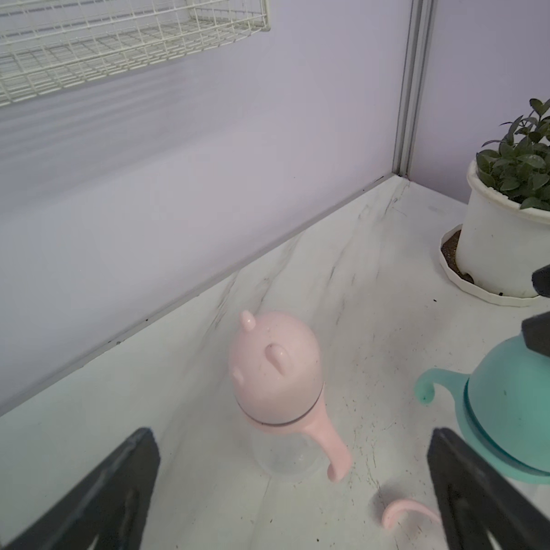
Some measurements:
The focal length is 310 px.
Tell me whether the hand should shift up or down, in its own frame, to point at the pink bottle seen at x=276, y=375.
Down
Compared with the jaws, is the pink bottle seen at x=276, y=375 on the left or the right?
Left
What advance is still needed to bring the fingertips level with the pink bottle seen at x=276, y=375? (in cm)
Approximately 8.1 centimeters
